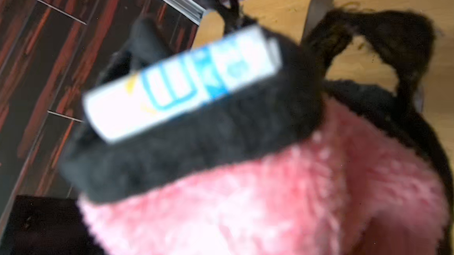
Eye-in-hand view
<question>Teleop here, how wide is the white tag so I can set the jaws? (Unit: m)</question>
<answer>0.010</answer>
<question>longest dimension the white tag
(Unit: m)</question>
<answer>0.039</answer>
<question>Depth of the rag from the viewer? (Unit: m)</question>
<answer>0.045</answer>
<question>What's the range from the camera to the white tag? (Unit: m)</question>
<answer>0.049</answer>
